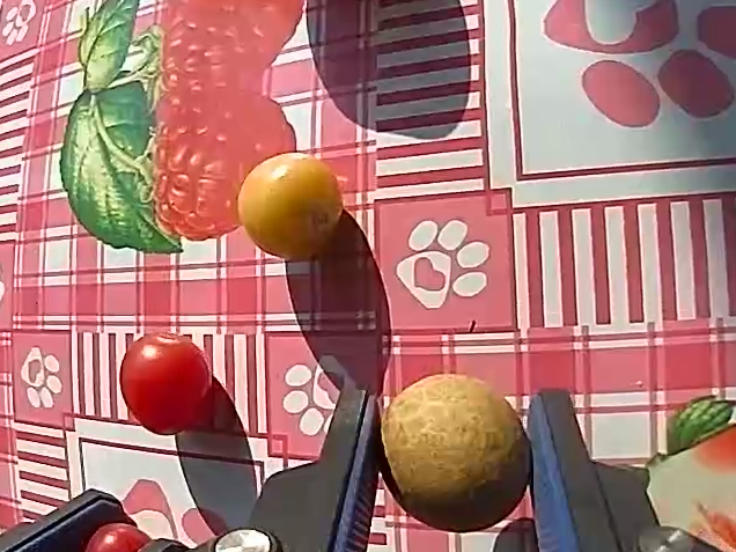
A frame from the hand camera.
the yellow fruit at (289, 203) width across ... 2.3 cm
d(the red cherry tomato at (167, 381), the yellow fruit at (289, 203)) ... 5.3 cm
